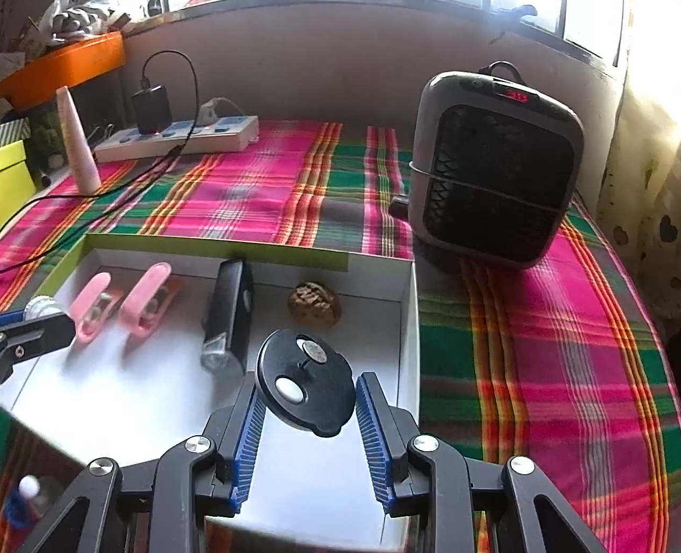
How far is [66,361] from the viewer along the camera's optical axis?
0.15m

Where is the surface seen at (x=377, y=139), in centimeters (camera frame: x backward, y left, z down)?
(-41.2, -5.2, -18.3)

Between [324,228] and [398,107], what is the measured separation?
0.34 m

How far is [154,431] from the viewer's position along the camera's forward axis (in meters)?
0.14

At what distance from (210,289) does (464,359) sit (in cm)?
16.7

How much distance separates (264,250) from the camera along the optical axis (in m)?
0.19

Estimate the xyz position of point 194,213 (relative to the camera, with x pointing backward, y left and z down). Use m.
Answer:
(-0.270, 0.129, -0.058)

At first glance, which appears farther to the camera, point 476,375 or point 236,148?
point 236,148

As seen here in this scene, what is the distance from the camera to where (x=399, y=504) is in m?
0.06

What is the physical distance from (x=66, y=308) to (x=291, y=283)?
17.3cm

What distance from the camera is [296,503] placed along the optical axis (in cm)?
11.9

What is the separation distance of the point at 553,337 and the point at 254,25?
1.902ft

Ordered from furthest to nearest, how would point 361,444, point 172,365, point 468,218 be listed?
1. point 468,218
2. point 172,365
3. point 361,444

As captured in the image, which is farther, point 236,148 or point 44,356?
point 236,148

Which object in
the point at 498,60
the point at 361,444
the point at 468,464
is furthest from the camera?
the point at 498,60

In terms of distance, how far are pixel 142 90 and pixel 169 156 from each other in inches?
5.50

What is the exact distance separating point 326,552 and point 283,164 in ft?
1.14

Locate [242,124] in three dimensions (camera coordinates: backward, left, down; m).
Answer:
(-0.376, 0.121, -0.197)

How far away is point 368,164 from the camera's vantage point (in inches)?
13.88

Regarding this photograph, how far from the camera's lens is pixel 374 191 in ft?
1.01

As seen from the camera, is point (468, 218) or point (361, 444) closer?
point (361, 444)

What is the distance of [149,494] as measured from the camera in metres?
0.06

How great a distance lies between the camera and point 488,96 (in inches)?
6.35
